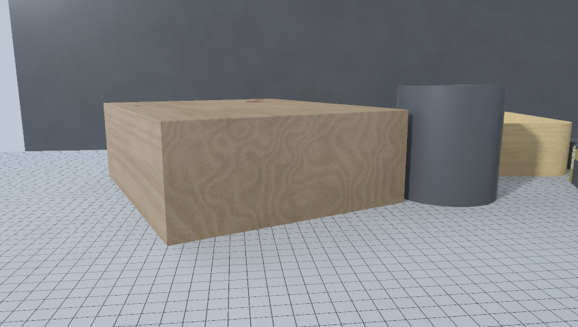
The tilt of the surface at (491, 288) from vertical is 90 degrees.
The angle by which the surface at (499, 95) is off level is 90 degrees.
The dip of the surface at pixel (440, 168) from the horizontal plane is 90 degrees.
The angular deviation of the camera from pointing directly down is 79 degrees.
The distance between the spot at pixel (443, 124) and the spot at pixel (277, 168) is 5.1 inches.
